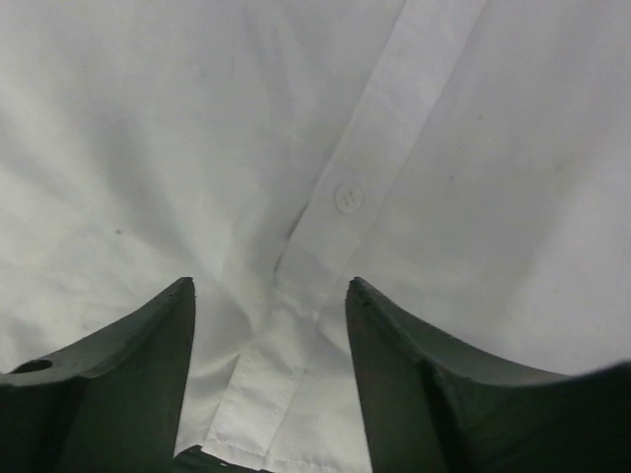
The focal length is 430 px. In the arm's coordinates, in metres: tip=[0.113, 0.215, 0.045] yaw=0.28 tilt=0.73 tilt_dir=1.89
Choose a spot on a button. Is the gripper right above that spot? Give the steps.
Button: at (348, 194)
Where the gripper would land: (273, 268)
Offset right in the image ≈ 0.030 m
Offset up in the image ≈ 0.030 m
Image right, in the arm's axes = (cos(yaw), sin(yaw)) = (cos(0.28), sin(0.28)) = (0.961, 0.276)
Image up, in the arm's axes = (-sin(yaw), cos(yaw)) = (-0.276, 0.961)
Move = offset right * image right + offset up * image up = 0.030 * (0.961, 0.276) + 0.030 * (-0.276, 0.961) = (0.021, 0.037) m
New position = tip + move = (0.113, 0.215) + (0.021, 0.037) = (0.134, 0.252) m
Distance to move = sqrt(0.021^2 + 0.037^2) = 0.043 m
Lined up (within 0.02 m)? 0.043 >= 0.02, so no
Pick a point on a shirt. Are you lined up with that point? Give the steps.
Shirt: at (435, 147)
Where the gripper would land: (273, 268)
Offset right in the image ≈ 0.065 m
Offset up in the image ≈ 0.049 m
Image right, in the arm's axes = (cos(yaw), sin(yaw)) = (cos(0.28), sin(0.28)) = (0.961, 0.276)
Image up, in the arm's axes = (-sin(yaw), cos(yaw)) = (-0.276, 0.961)
Move = offset right * image right + offset up * image up = 0.065 * (0.961, 0.276) + 0.049 * (-0.276, 0.961) = (0.049, 0.065) m
New position = tip + move = (0.113, 0.215) + (0.049, 0.065) = (0.162, 0.280) m
Distance to move = sqrt(0.049^2 + 0.065^2) = 0.081 m
Lined up (within 0.02 m)? 0.081 >= 0.02, so no
